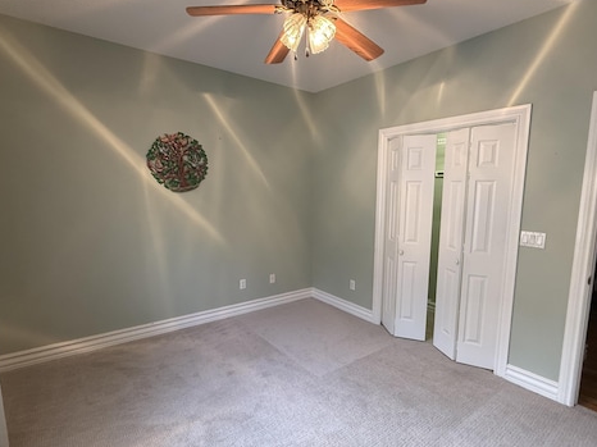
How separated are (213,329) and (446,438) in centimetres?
238

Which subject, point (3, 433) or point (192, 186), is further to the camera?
point (192, 186)

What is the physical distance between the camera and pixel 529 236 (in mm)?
2323

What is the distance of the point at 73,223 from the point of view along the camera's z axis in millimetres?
2931

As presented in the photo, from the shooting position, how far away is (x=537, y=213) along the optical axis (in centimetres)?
228

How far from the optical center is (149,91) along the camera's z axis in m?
3.16

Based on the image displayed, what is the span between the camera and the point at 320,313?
153 inches

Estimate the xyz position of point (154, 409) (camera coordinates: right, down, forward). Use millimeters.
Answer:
(-957, 1248, 2214)

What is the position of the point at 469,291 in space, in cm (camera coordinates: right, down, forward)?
(148, 59, 270)

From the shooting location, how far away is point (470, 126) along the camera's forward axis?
2645 millimetres

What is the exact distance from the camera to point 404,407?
7.06 feet

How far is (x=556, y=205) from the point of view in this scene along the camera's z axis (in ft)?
7.18

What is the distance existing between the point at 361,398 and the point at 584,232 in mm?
1882

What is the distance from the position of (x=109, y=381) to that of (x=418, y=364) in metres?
2.48

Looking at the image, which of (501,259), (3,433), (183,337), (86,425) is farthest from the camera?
(183,337)

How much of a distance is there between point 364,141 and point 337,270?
1.61 metres

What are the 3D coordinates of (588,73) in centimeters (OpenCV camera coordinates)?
(189, -97, 203)

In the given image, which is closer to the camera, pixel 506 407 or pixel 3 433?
pixel 3 433

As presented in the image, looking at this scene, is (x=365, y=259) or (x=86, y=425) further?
(x=365, y=259)

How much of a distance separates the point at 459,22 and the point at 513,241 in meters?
1.69

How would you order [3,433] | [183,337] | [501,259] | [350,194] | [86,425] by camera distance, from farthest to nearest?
[350,194] → [183,337] → [501,259] → [86,425] → [3,433]

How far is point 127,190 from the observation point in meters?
3.13

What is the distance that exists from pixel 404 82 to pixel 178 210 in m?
2.58
